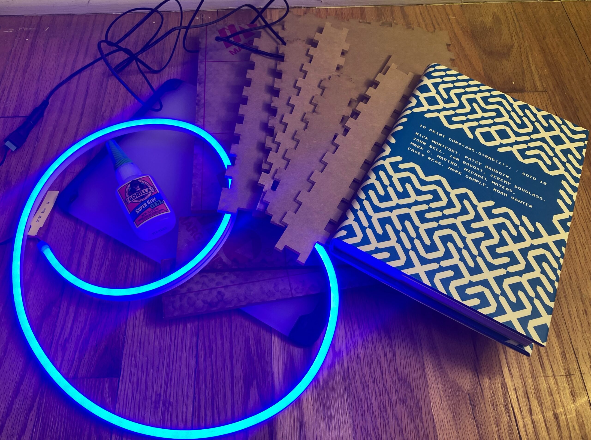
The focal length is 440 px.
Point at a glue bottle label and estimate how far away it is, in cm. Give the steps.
Pixel: (142, 200)
Edge pixels: (127, 182), (156, 216)
Size in the image = √((156 − 127)² + (216 − 182)²) = 45 px
True size ≈ 4.1 cm
Depth = focal length × true size ÷ size in the image = 440 × 4.1 ÷ 45 = 40.1 cm
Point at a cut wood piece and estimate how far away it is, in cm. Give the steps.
Pixel: (344, 164)
Edge pixels: (293, 249), (401, 71)
Size in the image = √((401 − 293)² + (249 − 71)²) = 208 px
True size ≈ 18.8 cm
Depth = focal length × true size ÷ size in the image = 440 × 18.8 ÷ 208 = 39.8 cm
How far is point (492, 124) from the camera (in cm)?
41.1
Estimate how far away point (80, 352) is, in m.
0.383
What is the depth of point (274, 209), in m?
0.389
